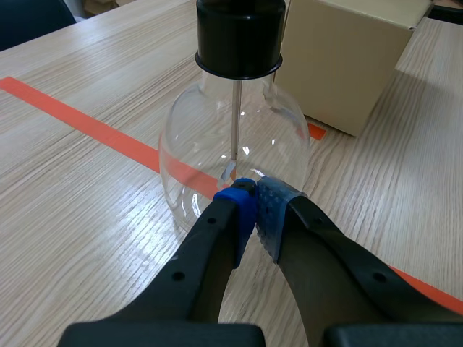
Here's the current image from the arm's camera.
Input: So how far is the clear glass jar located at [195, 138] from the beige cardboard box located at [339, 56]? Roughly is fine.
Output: 17 centimeters
